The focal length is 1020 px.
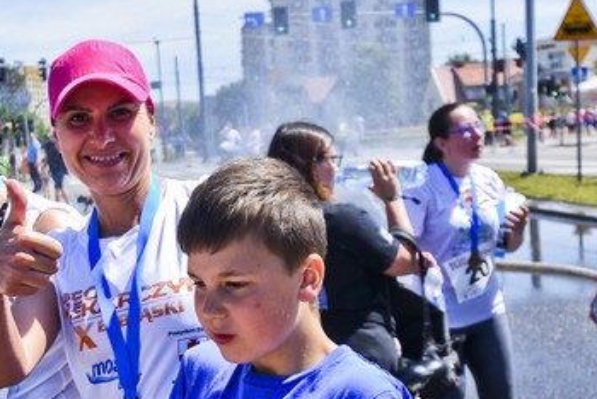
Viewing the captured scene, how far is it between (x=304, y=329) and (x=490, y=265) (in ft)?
11.2

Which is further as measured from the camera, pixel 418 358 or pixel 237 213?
pixel 418 358

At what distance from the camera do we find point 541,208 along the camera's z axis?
1926cm

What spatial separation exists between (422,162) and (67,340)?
3316 millimetres

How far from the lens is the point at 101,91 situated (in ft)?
7.48

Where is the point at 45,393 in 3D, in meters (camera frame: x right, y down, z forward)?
(-0.63, 0.48, 2.48)

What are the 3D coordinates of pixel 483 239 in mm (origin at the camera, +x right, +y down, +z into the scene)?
(921, 206, 5228)

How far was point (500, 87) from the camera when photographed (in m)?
75.7

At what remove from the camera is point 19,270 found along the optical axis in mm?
2041

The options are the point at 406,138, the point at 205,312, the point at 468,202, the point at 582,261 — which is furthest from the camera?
the point at 406,138

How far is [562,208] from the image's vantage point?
61.8 feet

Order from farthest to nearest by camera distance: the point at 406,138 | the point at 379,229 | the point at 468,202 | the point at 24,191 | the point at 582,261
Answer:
the point at 406,138, the point at 582,261, the point at 468,202, the point at 379,229, the point at 24,191

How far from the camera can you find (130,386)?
224cm

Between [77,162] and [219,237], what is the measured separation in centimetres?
68

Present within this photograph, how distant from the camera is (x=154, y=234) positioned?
2.36 metres

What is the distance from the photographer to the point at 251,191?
5.99 feet

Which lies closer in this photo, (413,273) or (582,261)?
(413,273)

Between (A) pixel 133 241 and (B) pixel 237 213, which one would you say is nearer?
(B) pixel 237 213

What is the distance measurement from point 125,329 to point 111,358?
83 millimetres

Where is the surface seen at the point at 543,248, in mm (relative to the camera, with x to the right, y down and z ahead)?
(3344, 686, 14414)

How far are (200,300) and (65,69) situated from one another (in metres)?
0.76

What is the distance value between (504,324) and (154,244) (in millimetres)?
3243

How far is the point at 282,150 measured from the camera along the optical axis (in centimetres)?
396
